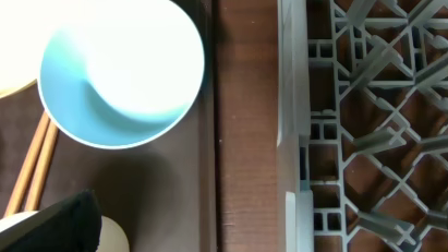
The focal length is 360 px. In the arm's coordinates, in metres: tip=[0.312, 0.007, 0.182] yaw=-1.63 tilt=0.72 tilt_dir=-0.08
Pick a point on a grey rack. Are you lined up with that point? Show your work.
Grey rack: at (445, 59)
Going straight down, the gripper lands at: (264, 203)
Gap right in the image ≈ 0.122 m
Gap up in the image ≈ 0.095 m
Image right, in the arm's axes = (cos(yaw), sin(yaw)) = (cos(-1.63), sin(-1.63)) = (-0.059, -0.998)
Image up, in the arm's axes = (-sin(yaw), cos(yaw)) = (0.998, -0.059)
Move = gap right × image right + gap up × image up = 0.122 × (-0.059, -0.998) + 0.095 × (0.998, -0.059) = (0.088, -0.127) m
Goal = tip + move = (0.312, 0.007) + (0.088, -0.127) = (0.400, -0.120) m
Length of the move = √(0.088² + (-0.127)²) = 0.155 m
Lined up (within 0.02 m)? 0.155 ≥ 0.02, so no
